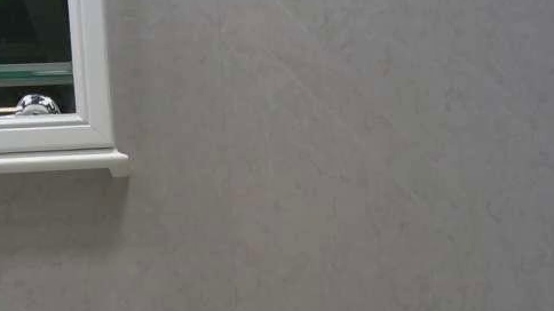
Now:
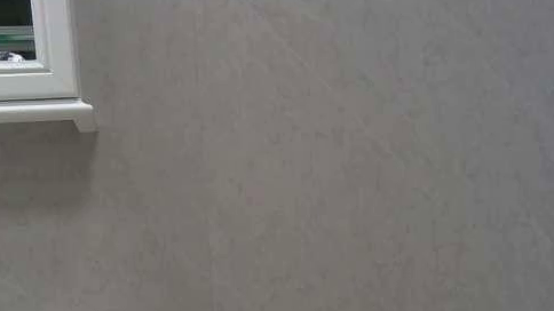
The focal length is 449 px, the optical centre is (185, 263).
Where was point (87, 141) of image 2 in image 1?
[120, 184]
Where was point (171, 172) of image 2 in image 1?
[199, 215]
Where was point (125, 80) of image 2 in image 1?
[156, 128]
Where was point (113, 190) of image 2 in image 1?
[144, 232]
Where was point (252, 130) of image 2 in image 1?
[278, 175]
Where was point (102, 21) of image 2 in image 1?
[135, 73]
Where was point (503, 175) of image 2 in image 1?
[527, 217]
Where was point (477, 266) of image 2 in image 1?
[505, 307]
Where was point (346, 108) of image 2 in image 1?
[369, 152]
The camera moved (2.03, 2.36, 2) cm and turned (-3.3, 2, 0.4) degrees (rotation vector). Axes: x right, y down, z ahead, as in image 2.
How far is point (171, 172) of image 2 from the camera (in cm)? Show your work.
Match in image 1: (199, 215)
Lens distortion: small
With the camera's turn undone = (199, 215) rotated by (3.3, -2, -0.4) degrees = (183, 189)
Disparity in y = 189 − 172 = 17 px
Pixels from centre = 189 − 263 = -74 px
Depth = (focal length × move down − pixels from centre × move ahead) / disparity = (449 × 2.36 − (-74) × 2) / 17 = (1059.64 − (-148)) / 17 = 1207.64 / 17 = 71.0 cm
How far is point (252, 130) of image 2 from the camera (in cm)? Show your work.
Match in image 1: (278, 175)
Lens distortion: small
With the camera's turn undone = (278, 175) rotated by (3.3, -2, -0.4) degrees = (262, 148)
Disparity in y = 148 − 130 = 18 px
Pixels from centre = 148 − 263 = -115 px
Depth = (focal length × move down − pixels from centre × move ahead) / disparity = (449 × 2.36 − (-115) × 2) / 18 = (1059.64 − (-230)) / 18 = 1289.64 / 18 = 71.6 cm
